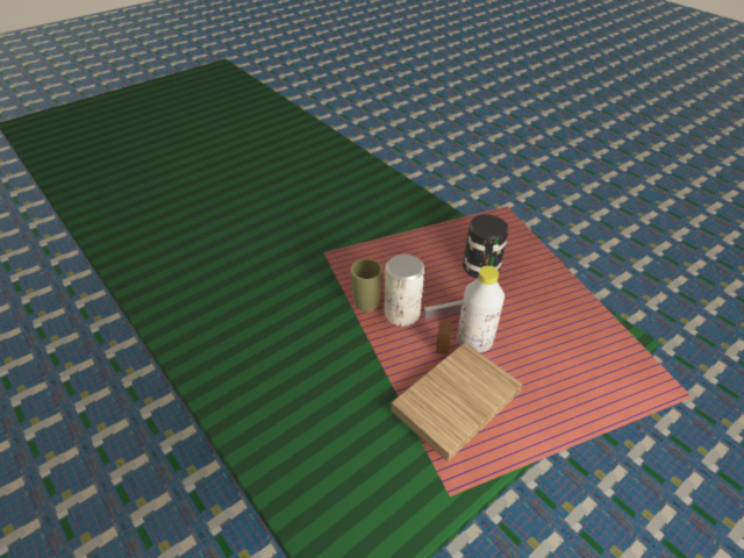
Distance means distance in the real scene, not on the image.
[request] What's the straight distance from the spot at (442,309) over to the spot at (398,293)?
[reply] 11 cm.
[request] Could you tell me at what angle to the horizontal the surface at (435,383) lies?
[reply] 0 degrees.
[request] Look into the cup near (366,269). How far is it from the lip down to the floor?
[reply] 8 cm.
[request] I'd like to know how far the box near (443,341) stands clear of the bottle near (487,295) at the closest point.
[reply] 2 cm.
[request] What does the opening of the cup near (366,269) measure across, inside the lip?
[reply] 5 cm.
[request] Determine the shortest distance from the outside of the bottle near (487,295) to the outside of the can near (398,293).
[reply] 7 cm.
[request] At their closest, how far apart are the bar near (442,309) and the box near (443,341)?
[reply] 6 cm.
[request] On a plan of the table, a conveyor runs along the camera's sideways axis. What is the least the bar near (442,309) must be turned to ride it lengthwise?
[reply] 16 degrees.
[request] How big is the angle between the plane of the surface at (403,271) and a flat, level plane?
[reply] 2 degrees.
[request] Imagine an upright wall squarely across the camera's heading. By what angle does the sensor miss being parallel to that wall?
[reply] 44 degrees.
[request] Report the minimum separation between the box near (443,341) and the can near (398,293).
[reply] 6 cm.
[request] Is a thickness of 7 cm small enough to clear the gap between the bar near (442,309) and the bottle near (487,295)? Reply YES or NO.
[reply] NO.
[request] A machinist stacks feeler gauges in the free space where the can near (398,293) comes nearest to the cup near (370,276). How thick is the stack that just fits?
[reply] 1 cm.
